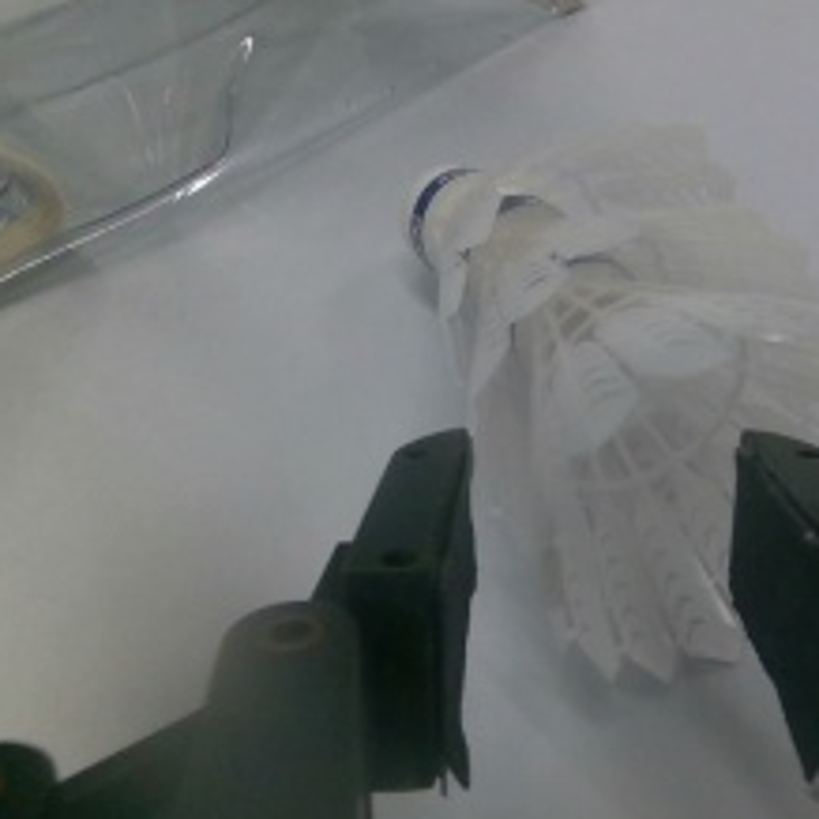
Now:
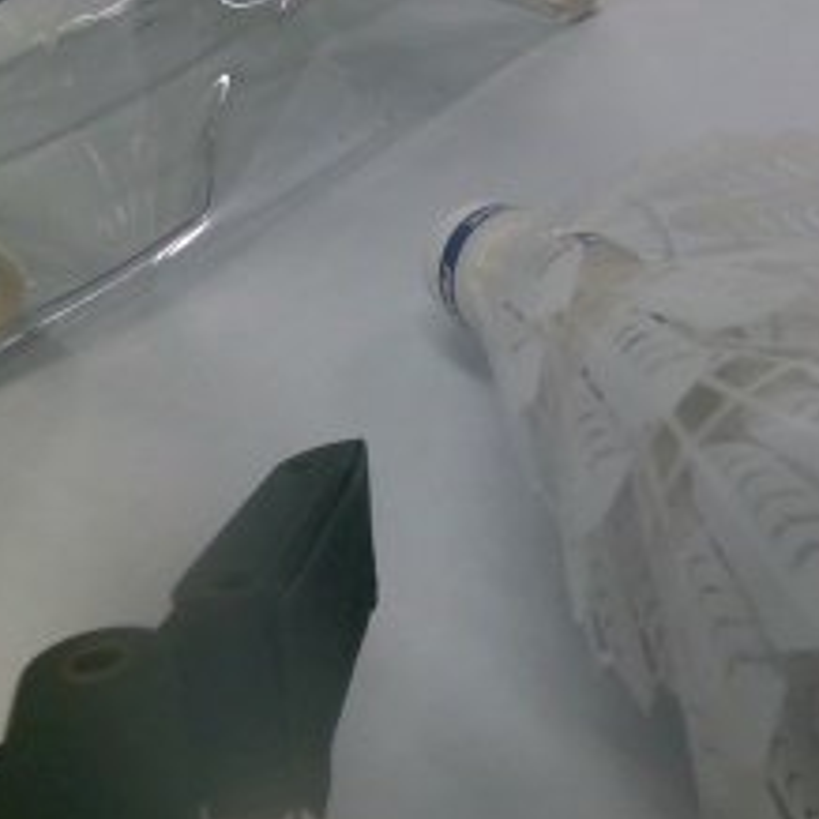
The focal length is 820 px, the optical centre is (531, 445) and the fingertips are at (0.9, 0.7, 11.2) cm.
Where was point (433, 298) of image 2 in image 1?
[406, 243]
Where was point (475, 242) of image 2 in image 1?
[441, 197]
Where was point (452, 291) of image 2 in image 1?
[420, 237]
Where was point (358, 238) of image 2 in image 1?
[352, 190]
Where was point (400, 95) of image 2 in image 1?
[402, 69]
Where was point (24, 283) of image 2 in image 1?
[63, 208]
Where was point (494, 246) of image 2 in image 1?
[455, 201]
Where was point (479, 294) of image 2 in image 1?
[440, 241]
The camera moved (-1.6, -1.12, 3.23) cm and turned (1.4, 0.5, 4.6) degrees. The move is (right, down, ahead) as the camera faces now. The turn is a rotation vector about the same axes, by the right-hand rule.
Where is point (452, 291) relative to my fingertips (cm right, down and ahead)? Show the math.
Same point in image 1: (420, 237)
Lens distortion: small
Corrected for the turn = (420, 237) rotated by (-1.4, -0.5, -4.6) degrees = (398, 268)
Disparity in x = 398 − 452 = -54 px
Pixels from centre = 398 − 531 = -133 px
Depth = (focal length × move right − pixels from centre × move ahead) / disparity = (820 × (-1.6) − (-133) × 3.23) / (-54) = (-1312 − (-429.59)) / (-54) = -882.41 / (-54) = 16.3 cm
Right of the camera = (x − centre x) × depth / focal length = (452 − 531) × 16.3 / 820 = -1.6 cm
Down from the camera = (y − centre y) × depth / focal length = (291 − 445) × 16.3 / 820 = -3.1 cm
From the fingertips = (right, down, depth) − fingertips = (-1.6, -3.1, 16.3) − (0.9, 0.7, 11.2) = (-2.5, -3.8, 5.1) cm
Between the fingers? no
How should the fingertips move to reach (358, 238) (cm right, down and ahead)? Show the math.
Same point in image 1: (352, 190)
Lens distortion: small
Corrected for the turn = (352, 190) rotated by (-1.4, -0.5, -4.6) degrees = (327, 227)
Disparity in x = 327 − 358 = -31 px
Pixels from centre = 327 − 531 = -204 px
Depth = (focal length × move right − pixels from centre × move ahead) / disparity = (820 × (-1.6) − (-204) × 3.23) / (-31) = (-1312 − (-658.92)) / (-31) = -653.08 / (-31) = 21.1 cm
Right of the camera = (x − centre x) × depth / focal length = (358 − 531) × 21.1 / 820 = -4.5 cm
Down from the camera = (y − centre y) × depth / focal length = (238 − 445) × 21.1 / 820 = -5.3 cm
From the fingertips = (right, down, depth) − fingertips = (-4.5, -5.3, 21.1) − (0.9, 0.7, 11.2) = (-5.4, -6.0, 9.9) cm
Between the fingers? no
